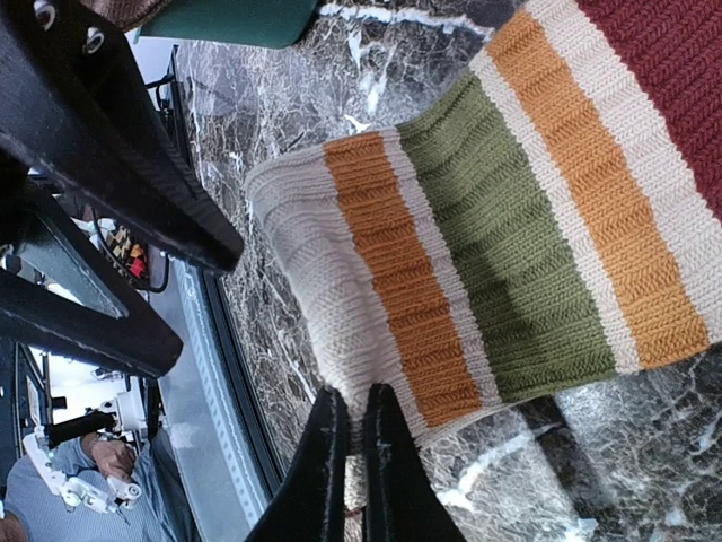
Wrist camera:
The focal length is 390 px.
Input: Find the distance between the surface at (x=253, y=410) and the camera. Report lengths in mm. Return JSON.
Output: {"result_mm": 256}
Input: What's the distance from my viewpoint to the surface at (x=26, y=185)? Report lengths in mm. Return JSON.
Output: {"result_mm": 81}
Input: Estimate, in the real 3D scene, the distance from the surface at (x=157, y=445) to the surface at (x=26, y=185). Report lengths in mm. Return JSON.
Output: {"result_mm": 998}
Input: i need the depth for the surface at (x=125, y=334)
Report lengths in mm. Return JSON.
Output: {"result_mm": 71}
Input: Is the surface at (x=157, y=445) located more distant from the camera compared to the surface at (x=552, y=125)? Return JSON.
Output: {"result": true}
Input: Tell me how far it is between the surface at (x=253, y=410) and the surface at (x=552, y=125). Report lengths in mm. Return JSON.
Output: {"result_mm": 250}
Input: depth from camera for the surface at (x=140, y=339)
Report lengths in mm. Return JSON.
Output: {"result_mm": 74}
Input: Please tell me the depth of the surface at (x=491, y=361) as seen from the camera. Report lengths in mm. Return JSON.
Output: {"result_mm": 92}
